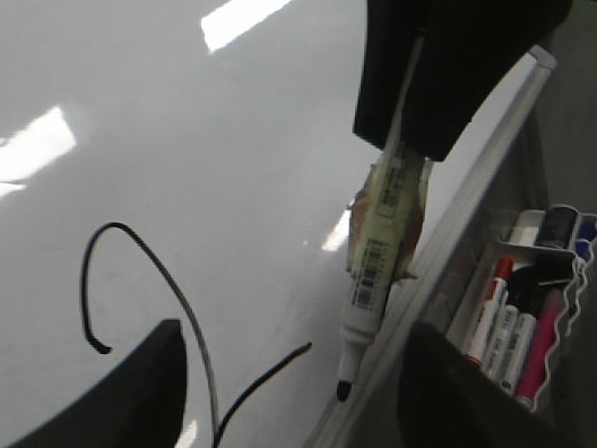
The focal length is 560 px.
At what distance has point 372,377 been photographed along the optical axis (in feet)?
0.98

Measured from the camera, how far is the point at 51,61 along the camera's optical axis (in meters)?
0.32

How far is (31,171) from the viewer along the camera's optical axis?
0.28 metres

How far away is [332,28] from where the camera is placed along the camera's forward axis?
0.45m

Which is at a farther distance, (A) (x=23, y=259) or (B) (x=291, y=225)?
(B) (x=291, y=225)

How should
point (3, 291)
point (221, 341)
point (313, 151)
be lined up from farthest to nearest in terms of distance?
point (313, 151), point (221, 341), point (3, 291)

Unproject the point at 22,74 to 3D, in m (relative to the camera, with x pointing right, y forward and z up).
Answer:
(-0.155, 0.311, 0.084)

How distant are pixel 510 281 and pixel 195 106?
1.173 feet

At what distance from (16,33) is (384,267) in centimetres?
26.6

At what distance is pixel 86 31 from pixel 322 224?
0.625ft

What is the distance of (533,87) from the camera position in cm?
54.0

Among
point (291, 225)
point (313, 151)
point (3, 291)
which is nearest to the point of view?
point (3, 291)

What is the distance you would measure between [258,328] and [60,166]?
133 millimetres

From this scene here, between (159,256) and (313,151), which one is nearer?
(159,256)

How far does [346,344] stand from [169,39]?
10.22 inches

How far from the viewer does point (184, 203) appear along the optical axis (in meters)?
0.31

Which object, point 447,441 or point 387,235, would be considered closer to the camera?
point 447,441

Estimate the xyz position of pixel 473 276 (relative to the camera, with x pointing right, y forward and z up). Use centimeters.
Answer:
(17.1, 55.3, -5.1)

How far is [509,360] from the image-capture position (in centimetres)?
46.0

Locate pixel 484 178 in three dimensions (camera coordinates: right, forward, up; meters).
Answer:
(0.144, 0.432, 0.036)

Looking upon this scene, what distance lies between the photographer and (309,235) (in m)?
0.33

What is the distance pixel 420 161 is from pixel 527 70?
1.420 ft

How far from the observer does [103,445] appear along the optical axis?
0.230 feet
